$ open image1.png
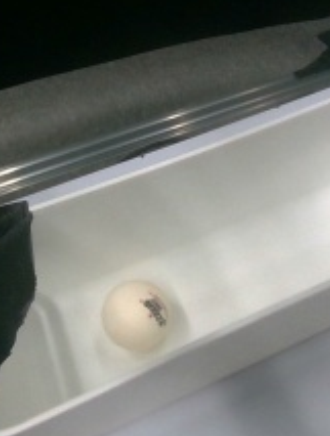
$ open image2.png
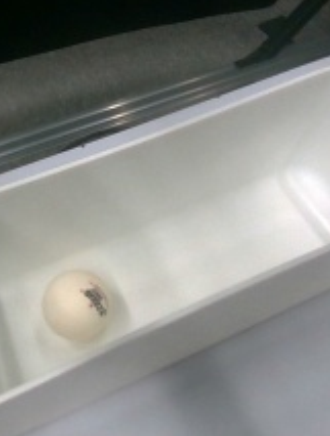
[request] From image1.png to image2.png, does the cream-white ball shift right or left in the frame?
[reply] left
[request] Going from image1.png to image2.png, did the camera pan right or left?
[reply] right
